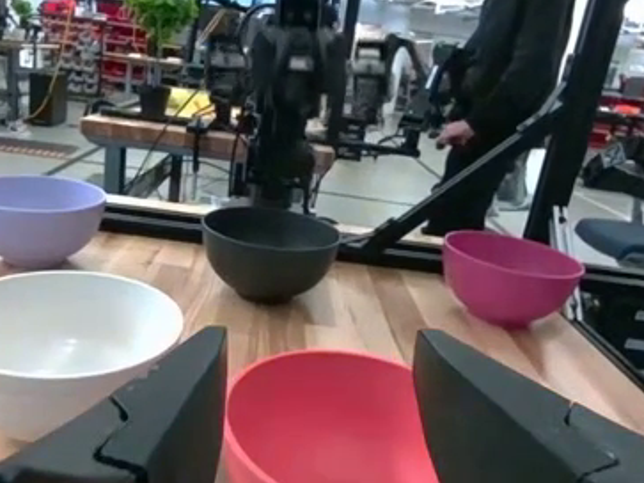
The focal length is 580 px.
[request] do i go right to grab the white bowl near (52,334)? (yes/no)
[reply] no
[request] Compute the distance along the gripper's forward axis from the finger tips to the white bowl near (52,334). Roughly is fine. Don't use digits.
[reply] thirty centimetres
